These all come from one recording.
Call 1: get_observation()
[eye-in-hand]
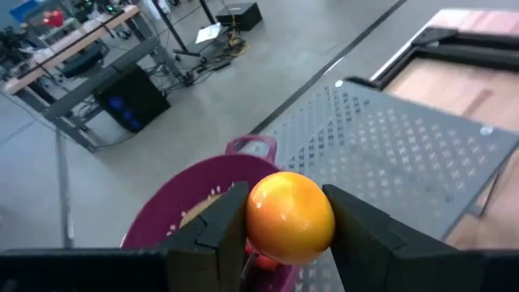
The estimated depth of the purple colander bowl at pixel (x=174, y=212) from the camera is 0.243 m.
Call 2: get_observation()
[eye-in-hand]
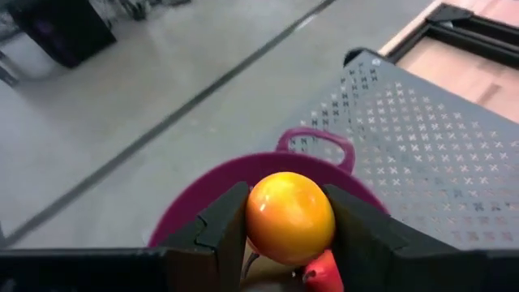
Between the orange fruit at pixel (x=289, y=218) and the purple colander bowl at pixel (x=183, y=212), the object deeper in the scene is the purple colander bowl.
